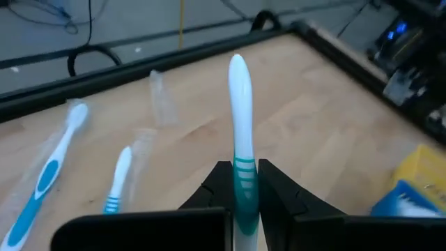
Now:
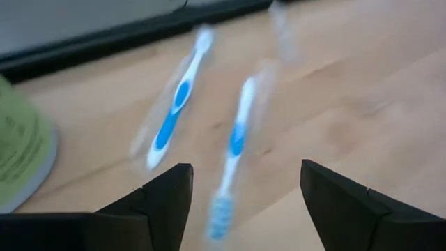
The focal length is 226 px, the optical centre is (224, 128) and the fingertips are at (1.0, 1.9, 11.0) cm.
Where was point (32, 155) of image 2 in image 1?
out of view
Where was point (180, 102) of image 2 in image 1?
[45, 184]
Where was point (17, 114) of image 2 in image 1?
out of view
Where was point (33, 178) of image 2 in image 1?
out of view
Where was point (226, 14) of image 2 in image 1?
[103, 84]
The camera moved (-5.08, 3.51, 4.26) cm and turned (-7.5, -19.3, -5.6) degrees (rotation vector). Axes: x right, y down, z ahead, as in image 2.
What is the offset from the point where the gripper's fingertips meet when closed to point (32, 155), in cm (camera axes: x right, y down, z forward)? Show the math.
Same point in image 1: out of view, so can't triangulate
Depth ~ 15.7 cm
Right of the camera ~ -13.5 cm
Down from the camera ~ 1.9 cm
Offset = (right, down, depth) - fingertips = (-13.5, 1.9, 15.7) - (1.0, 1.9, 11.0) = (-14.5, 0.0, 4.7) cm
Between the fingers? no
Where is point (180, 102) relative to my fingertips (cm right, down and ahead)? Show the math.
Same point in image 1: (45, 184)
Lens distortion: small
Without the rotation = (45, 184) rotated by (7.5, 19.3, 5.6) degrees = (145, 135)
Parallax in x = 145 - 180 = -35 px
Pixels from centre = 145 - 224 = -79 px
Depth = (focal length * move right - pixels from centre * move ahead) / parallax = (226 * (-5.08) - (-79) * 4.26) / (-35) = (-1148.08 - (-336.54)) / (-35) = -811.54 / (-35) = 23.2 cm
Right of the camera = (x - centre x) * depth / focal length = (180 - 224) * 23.2 / 226 = -4.5 cm
Down from the camera = (y - centre y) * depth / focal length = (102 - 128) * 23.2 / 226 = -2.7 cm
Offset = (right, down, depth) - fingertips = (-4.5, -2.7, 23.2) - (1.0, 1.9, 11.0) = (-5.5, -4.6, 12.2) cm
Between the fingers? no
